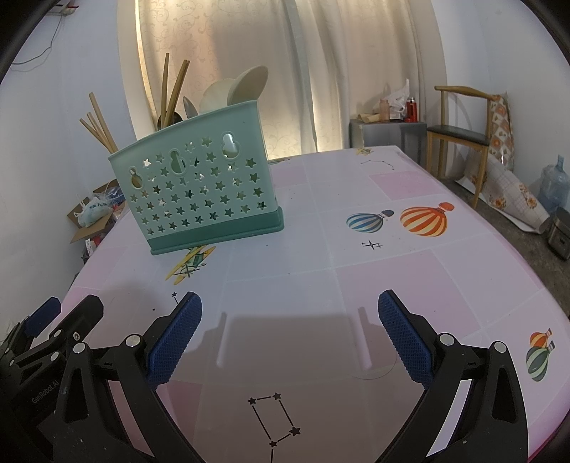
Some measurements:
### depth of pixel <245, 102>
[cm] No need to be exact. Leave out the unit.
17

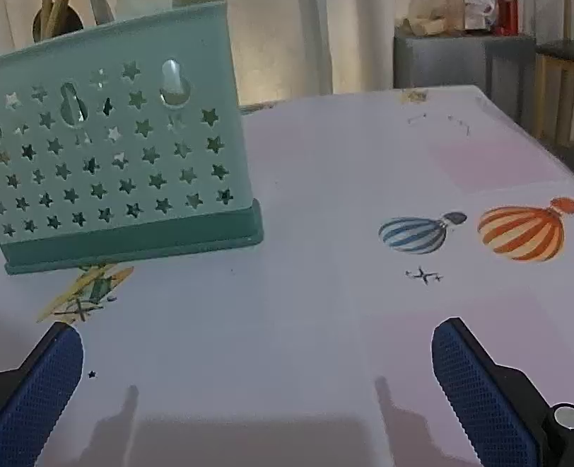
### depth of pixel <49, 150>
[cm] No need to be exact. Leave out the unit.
22

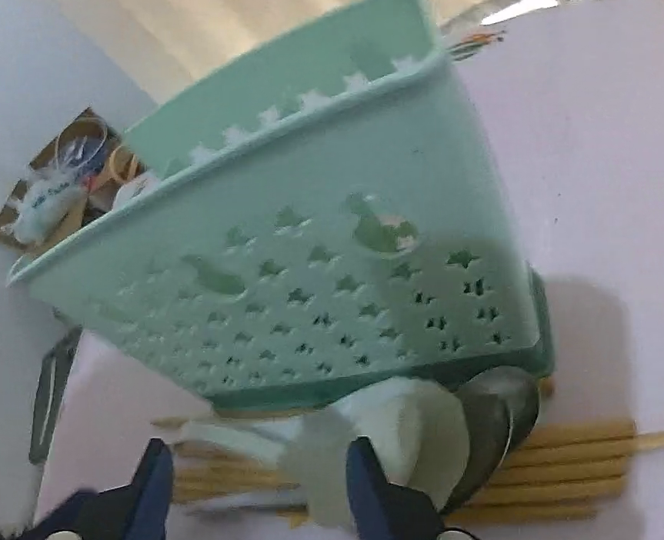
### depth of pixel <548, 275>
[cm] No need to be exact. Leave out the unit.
22

